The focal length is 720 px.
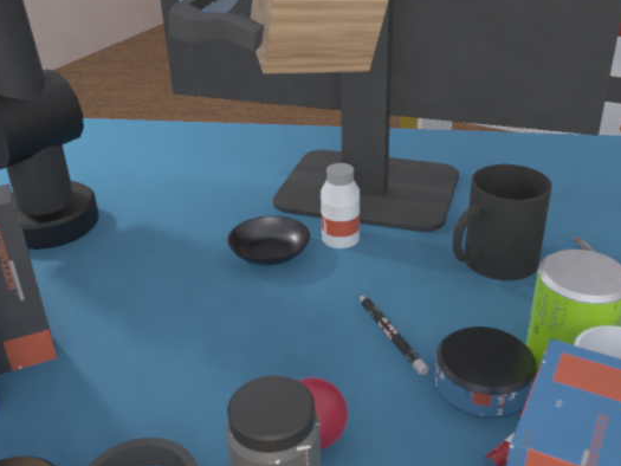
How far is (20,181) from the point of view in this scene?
82.7 centimetres

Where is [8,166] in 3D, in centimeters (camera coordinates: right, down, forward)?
(-33.1, -7.3, 79.2)

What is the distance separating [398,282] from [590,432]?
392 mm

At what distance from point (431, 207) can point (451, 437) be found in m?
0.356

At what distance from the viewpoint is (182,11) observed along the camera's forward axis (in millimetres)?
448

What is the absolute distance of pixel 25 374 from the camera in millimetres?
671

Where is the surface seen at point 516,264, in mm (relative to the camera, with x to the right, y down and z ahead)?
(217, 33, 759)

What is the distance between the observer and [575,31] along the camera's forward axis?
29.94 inches

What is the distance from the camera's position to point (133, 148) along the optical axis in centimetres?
107.7

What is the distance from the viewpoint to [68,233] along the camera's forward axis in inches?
33.42

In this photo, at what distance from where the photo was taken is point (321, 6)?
454 mm

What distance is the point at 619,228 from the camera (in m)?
0.850

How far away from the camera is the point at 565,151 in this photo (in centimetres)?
102.5

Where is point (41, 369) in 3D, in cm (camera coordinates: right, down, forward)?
(-25.1, 12.7, 67.6)
